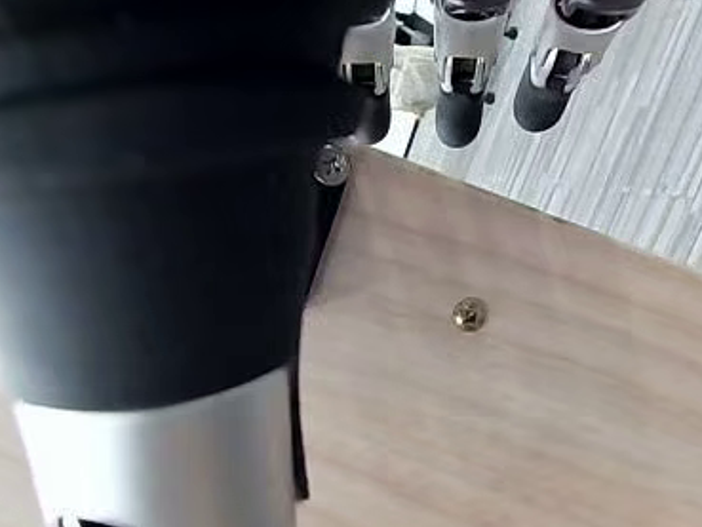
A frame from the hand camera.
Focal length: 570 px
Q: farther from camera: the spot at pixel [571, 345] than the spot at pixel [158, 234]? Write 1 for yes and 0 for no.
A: 1
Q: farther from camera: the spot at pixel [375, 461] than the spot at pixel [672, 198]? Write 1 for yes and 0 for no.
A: 0
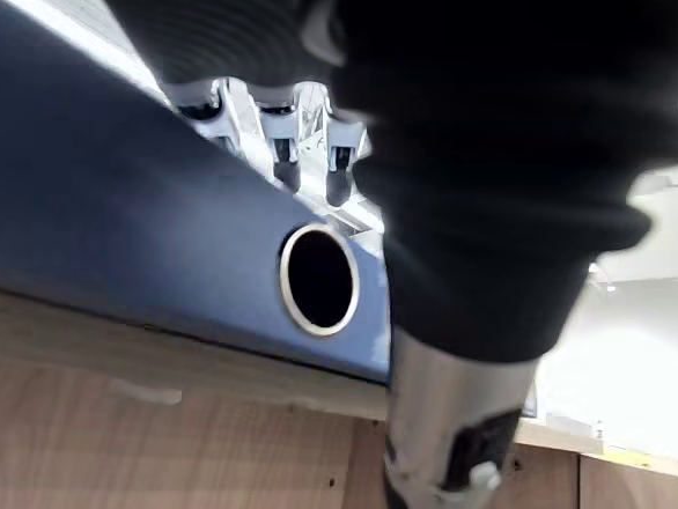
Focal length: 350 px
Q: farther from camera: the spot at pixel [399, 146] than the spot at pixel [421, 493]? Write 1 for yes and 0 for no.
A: 0
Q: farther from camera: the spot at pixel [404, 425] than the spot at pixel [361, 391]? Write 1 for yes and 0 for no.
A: 0
